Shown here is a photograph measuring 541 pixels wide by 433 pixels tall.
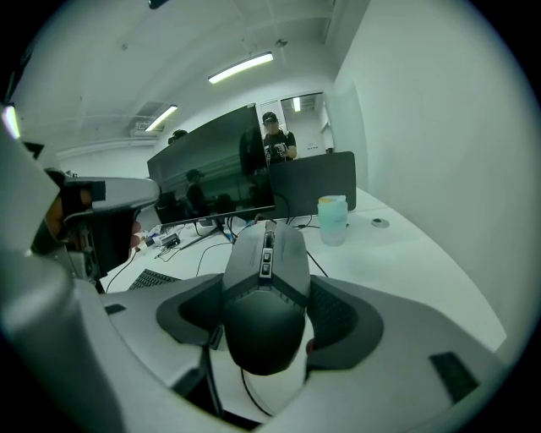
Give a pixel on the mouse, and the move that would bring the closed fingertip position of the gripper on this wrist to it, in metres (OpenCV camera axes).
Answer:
(265, 293), offset (0.003, 0.004, -0.023)

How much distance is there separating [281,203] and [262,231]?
0.419 m

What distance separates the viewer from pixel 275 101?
2.124 m

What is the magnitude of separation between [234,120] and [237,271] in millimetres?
444

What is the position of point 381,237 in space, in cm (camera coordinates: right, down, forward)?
(34.1, 7.1, 31.4)

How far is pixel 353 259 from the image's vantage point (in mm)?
280

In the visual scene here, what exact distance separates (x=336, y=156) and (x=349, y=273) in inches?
15.16

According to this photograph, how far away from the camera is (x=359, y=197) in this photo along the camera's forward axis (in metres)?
0.619

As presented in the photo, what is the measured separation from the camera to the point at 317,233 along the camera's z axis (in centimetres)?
42.1

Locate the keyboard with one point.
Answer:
(151, 276)

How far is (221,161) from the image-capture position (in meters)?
0.401

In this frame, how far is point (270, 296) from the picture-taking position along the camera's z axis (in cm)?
8.2

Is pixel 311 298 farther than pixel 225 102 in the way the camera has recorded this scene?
No

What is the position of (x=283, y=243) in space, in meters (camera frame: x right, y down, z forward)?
(0.012, 0.026, 0.112)

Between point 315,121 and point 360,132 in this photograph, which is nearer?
point 360,132

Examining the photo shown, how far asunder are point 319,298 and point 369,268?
26.4 centimetres

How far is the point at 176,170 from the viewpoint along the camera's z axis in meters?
0.443

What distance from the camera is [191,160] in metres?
0.418

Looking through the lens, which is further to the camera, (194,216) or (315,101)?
(315,101)
